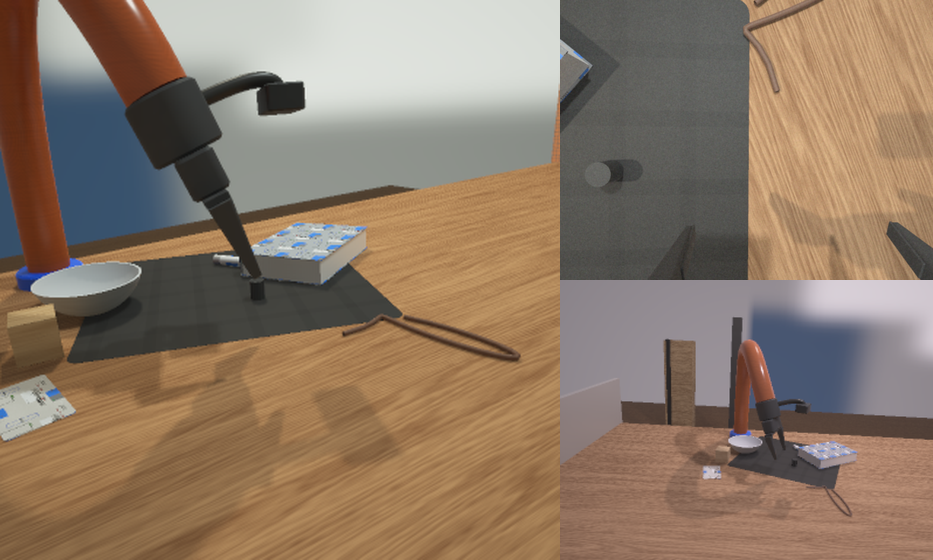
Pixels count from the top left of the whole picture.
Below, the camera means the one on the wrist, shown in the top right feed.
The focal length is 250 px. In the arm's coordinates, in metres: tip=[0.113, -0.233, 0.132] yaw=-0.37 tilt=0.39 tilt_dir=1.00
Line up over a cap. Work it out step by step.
Cap: at (604, 173)
Going straight down, the gripper lands at: (766, 194)
Offset right in the image ~ -0.120 m
Offset up in the image ~ 0.024 m
Image right, in the arm's axes = (cos(yaw), sin(yaw)) = (cos(-0.37), sin(-0.37)) = (0.932, -0.362)
Image up, in the arm's axes = (-sin(yaw), cos(yaw)) = (0.362, 0.932)
Move = offset right * image right + offset up * image up = -0.120 * (0.932, -0.362) + 0.024 * (0.362, 0.932) = (-0.103, 0.066) m
Goal = tip + move = (0.113, -0.233) + (-0.103, 0.066) = (0.010, -0.167) m
Length of the move = sqrt((-0.103)**2 + 0.066**2) = 0.122 m
Already lined up (within 0.02 m)? 0.122 >= 0.02, so no
